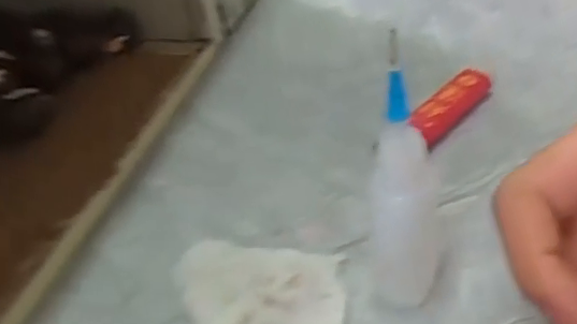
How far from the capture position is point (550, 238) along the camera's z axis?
166 mm

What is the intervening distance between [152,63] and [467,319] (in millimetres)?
244

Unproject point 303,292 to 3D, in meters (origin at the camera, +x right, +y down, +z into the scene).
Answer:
(0.006, 0.048, 0.235)

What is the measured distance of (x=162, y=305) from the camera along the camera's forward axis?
24.3 cm

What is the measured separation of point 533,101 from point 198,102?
0.592 feet

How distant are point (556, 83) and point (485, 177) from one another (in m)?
0.09

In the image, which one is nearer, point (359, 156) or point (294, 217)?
point (294, 217)

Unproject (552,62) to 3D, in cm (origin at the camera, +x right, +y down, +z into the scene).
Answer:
(14.4, -5.4, 34.2)

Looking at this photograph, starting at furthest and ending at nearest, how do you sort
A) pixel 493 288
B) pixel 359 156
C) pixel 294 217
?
1. pixel 359 156
2. pixel 294 217
3. pixel 493 288

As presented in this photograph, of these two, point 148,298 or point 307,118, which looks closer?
point 148,298

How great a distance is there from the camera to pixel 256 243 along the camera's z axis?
262 mm

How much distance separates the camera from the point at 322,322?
0.22 m

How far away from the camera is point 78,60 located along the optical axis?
37.5cm

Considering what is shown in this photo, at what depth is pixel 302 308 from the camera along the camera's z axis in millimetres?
230

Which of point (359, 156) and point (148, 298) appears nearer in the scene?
point (148, 298)

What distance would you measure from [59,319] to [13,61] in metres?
0.17

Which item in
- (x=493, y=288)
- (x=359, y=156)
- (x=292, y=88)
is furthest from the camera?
(x=292, y=88)

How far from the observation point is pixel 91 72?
376mm

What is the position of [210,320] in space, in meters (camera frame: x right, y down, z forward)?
(-0.028, 0.056, 0.225)

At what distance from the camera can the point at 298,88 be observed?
350 millimetres

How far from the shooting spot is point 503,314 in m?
0.22

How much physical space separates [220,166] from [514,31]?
20.2 cm

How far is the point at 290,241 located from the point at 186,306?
0.05m
